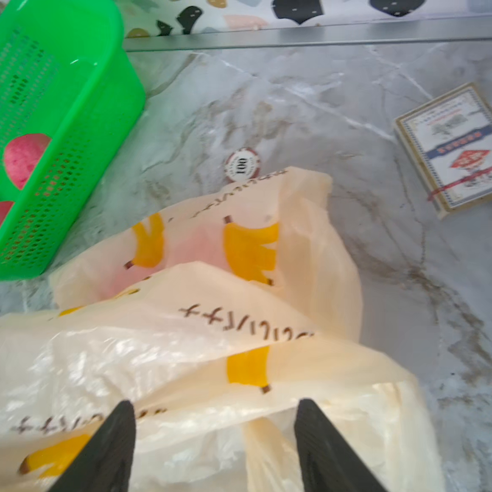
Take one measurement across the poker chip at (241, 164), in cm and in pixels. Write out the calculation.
Physical size: about 4.1 cm
Edges: (224, 172), (259, 157)
Apparent size = sqrt((259 - 224)^2 + (172 - 157)^2) = 38 px
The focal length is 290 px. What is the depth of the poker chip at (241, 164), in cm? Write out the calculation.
Depth = focal length * physical size / apparent size = 290 * 4.1 / 38 = 31.3 cm
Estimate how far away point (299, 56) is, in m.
0.318
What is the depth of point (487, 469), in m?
0.195
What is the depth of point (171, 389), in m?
0.149
